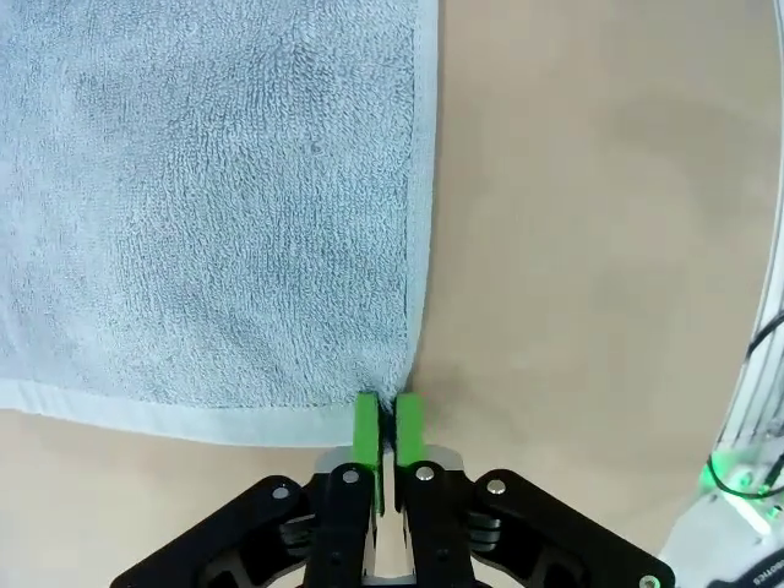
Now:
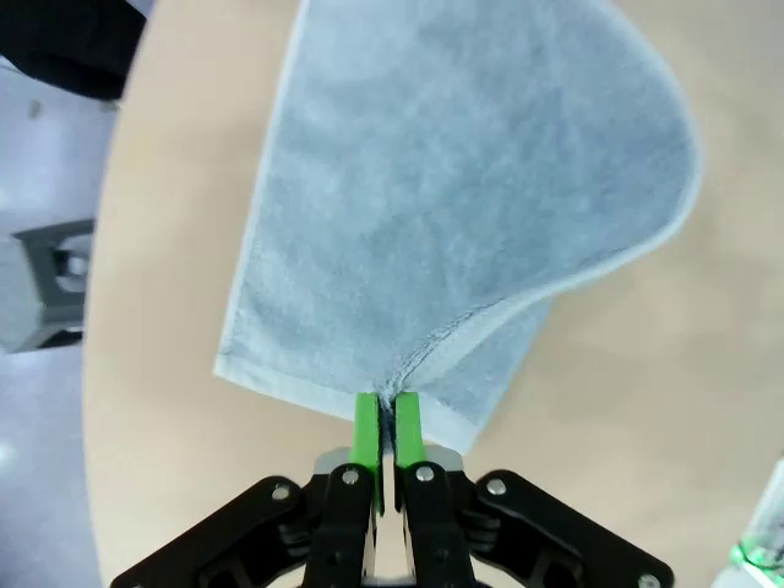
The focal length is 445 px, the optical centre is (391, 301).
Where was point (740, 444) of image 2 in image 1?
[641, 367]
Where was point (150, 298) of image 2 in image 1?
out of view
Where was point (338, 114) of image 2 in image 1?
out of view
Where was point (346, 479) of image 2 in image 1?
on the gripper
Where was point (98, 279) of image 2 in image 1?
out of view
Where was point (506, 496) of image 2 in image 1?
on the gripper
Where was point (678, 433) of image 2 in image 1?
[469, 366]
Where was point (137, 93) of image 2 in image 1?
out of view
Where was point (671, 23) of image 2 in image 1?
out of view
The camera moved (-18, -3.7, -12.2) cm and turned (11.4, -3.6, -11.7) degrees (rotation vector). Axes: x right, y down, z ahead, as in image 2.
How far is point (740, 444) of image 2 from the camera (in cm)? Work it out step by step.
In image 1: (641, 367)
Lens distortion: too large to triangulate
Depth: about 26.3 cm
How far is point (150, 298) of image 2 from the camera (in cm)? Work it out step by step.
In image 1: out of view, so can't triangulate
Depth: about 28.7 cm
